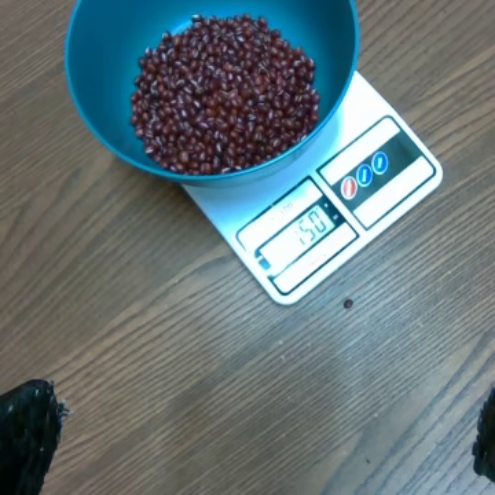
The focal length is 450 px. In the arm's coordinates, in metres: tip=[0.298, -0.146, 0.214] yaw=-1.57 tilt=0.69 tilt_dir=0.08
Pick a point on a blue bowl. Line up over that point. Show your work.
Blue bowl: pixel (117, 26)
Going straight down, the gripper lands at: (294, 369)
Error right in the picture ≈ -0.115 m
Error up in the picture ≈ 0.217 m
Picture right, in the arm's axes = (cos(yaw), sin(yaw)) = (cos(-1.57), sin(-1.57)) = (0.001, -1.000)
Picture up, in the arm's axes = (-sin(yaw), cos(yaw)) = (1.000, 0.001)
Move = error right · picture right + error up · picture up = -0.115 · (0.001, -1.000) + 0.217 · (1.000, 0.001) = (0.217, 0.115) m
New position = tip + move = (0.298, -0.146) + (0.217, 0.115) = (0.515, -0.031) m
Length of the move = √(0.217² + 0.115²) = 0.246 m
Already lined up (within 0.02 m)? 0.246 ≥ 0.02, so no
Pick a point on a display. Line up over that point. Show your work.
Display: pixel (310, 227)
Going straight down, the gripper lands at: (294, 369)
Error right in the picture ≈ 0.010 m
Error up in the picture ≈ 0.097 m
Picture right, in the arm's axes = (cos(yaw), sin(yaw)) = (cos(-1.57), sin(-1.57)) = (0.001, -1.000)
Picture up, in the arm's axes = (-sin(yaw), cos(yaw)) = (1.000, 0.001)
Move = error right · picture right + error up · picture up = 0.010 · (0.001, -1.000) + 0.097 · (1.000, 0.001) = (0.097, -0.010) m
New position = tip + move = (0.298, -0.146) + (0.097, -0.010) = (0.395, -0.156) m
Length of the move = √(0.097² + (-0.010)²) = 0.098 m
Already lined up (within 0.02 m)? 0.098 ≥ 0.02, so no
